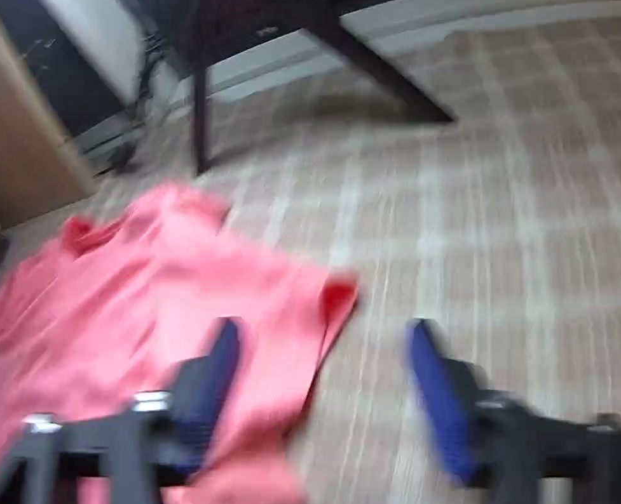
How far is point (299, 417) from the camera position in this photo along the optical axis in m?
0.15

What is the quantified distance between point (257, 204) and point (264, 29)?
23.7cm

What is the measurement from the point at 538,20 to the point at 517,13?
23 mm

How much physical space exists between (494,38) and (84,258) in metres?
0.37

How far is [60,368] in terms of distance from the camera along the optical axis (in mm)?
227

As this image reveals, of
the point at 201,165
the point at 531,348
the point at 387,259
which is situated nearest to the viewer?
the point at 531,348

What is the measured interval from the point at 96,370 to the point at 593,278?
0.861ft

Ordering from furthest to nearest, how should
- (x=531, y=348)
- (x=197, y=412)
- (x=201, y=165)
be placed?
1. (x=201, y=165)
2. (x=531, y=348)
3. (x=197, y=412)

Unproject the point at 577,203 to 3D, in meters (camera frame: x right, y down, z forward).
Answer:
(0.117, -0.020, 0.142)

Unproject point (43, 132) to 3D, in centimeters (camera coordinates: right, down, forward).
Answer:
(-31.8, -13.4, 36.9)

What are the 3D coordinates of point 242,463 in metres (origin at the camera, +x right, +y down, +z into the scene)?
(-0.027, 0.083, 0.136)

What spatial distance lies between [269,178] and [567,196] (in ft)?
0.58

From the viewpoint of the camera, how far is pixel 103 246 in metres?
0.29

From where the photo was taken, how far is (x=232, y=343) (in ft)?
0.35

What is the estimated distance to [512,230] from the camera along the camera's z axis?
0.15 meters

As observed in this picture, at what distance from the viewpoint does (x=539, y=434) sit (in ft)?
0.21

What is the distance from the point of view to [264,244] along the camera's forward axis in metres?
0.22

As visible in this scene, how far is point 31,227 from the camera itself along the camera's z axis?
469mm

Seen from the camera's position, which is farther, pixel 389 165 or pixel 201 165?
pixel 201 165

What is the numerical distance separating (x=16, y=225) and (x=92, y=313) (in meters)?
0.45

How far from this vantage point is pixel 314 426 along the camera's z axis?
0.471ft

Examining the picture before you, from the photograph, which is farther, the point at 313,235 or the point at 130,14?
the point at 130,14

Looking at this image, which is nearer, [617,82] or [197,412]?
[197,412]
